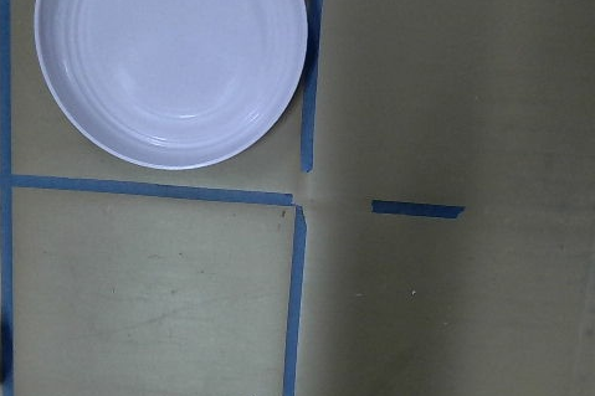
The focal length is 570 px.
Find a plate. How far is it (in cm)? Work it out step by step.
Pixel: (172, 37)
Opposite edges: (37, 52), (304, 52)
Size in pixels = 304 - 37 = 267 px
Real size ≈ 19.7 cm
Depth = focal length · real size / size in pixels = 570 · 19.7 / 267 = 42.1 cm
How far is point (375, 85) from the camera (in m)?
0.45
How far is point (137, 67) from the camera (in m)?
0.44
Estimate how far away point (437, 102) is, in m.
0.45
